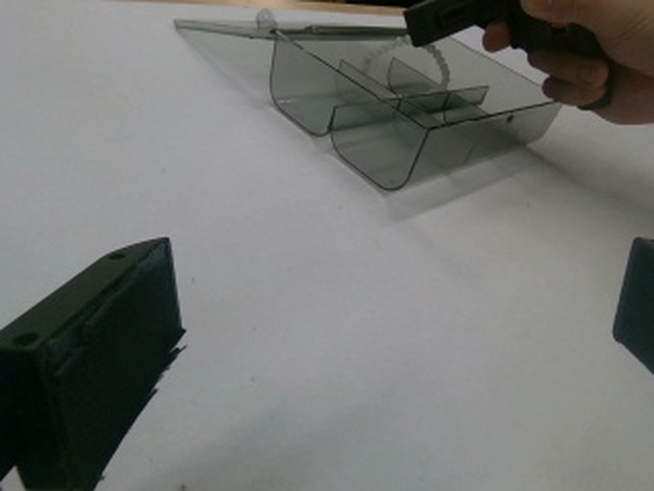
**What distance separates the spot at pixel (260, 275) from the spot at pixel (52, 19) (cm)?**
26.3 centimeters

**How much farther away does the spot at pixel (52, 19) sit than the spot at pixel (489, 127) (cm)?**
4.6 centimeters

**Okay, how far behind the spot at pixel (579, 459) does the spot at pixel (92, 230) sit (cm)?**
2.5 centimeters

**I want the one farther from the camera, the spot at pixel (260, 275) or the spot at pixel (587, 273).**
The spot at pixel (587, 273)

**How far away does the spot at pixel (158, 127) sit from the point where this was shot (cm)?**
24.0 centimeters

